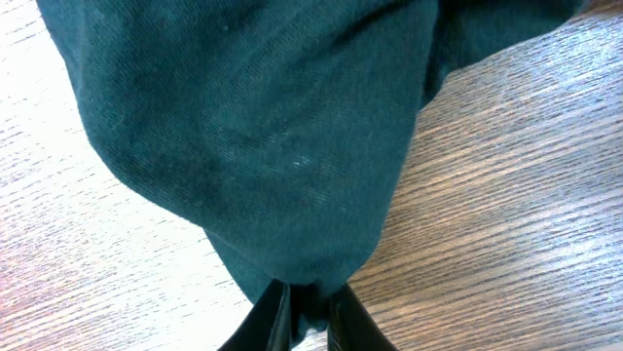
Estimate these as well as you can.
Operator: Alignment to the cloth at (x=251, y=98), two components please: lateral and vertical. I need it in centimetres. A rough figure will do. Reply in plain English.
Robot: 1 cm to the left and 6 cm up to line up with the cloth.
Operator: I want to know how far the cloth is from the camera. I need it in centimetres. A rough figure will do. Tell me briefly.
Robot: Maybe 8 cm.
